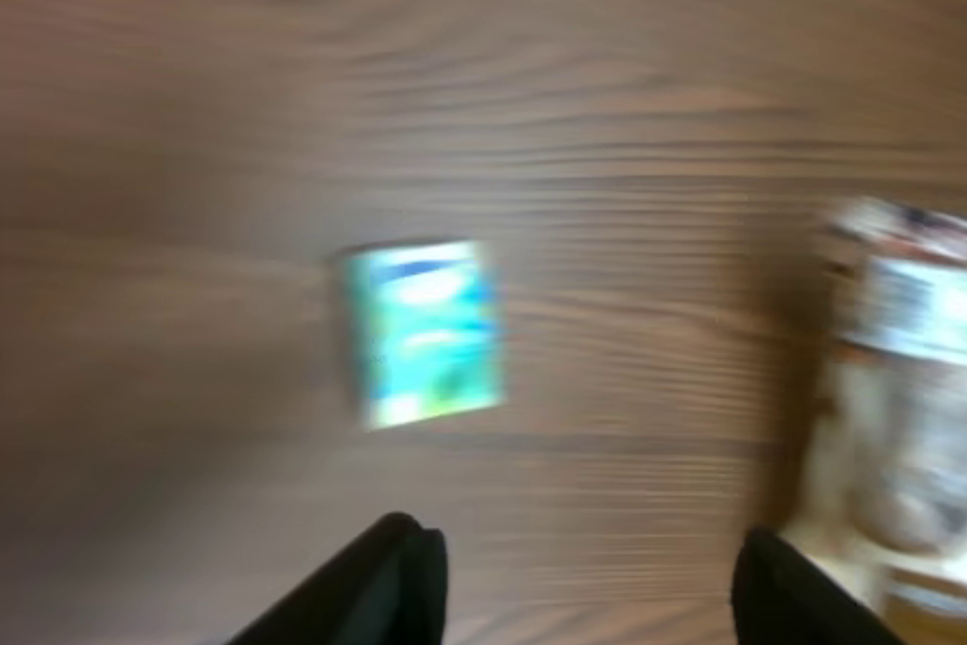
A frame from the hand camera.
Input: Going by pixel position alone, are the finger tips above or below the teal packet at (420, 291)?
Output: below
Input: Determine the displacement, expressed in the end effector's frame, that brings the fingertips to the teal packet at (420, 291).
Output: left 0.07m, then down 0.05m, then forward 0.20m
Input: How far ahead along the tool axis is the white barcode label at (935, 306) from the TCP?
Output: about 0.20m
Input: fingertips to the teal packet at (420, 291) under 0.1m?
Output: no
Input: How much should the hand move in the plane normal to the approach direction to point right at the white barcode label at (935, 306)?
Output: right 0.15m, then down 0.06m
